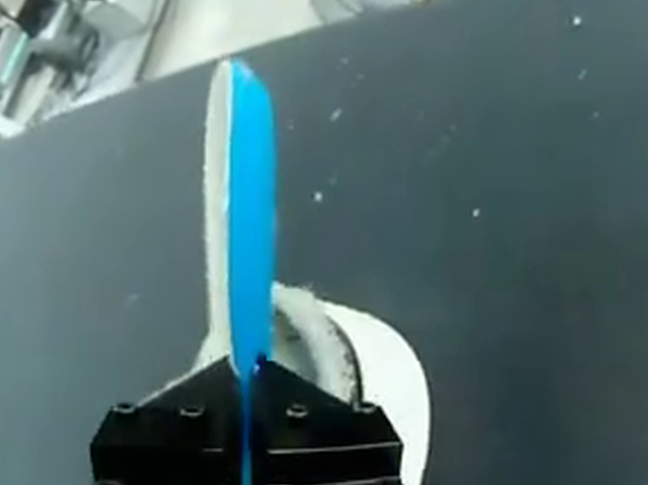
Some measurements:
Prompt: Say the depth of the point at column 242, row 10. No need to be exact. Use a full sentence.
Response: The z-distance from the camera to the point at column 242, row 10 is 1506 mm.

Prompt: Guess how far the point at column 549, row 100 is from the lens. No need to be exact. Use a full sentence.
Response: The camera is separated from the point at column 549, row 100 by 175 mm.

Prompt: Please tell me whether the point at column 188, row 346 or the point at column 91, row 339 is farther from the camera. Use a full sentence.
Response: Of the point at column 188, row 346 and the point at column 91, row 339, the one sitting further away is the point at column 91, row 339.

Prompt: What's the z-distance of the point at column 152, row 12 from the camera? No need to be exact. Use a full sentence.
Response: In camera coordinates, the point at column 152, row 12 has a depth of 1673 mm.

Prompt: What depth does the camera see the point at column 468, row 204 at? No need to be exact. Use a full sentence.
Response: The photo places the point at column 468, row 204 at a depth of 183 mm.

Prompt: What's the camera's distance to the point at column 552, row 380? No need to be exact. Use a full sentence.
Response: The distance from the camera to the point at column 552, row 380 is 149 mm.

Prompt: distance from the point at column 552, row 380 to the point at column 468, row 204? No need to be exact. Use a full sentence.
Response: Going straight from the point at column 552, row 380 to the point at column 468, row 204 covers 75 mm.

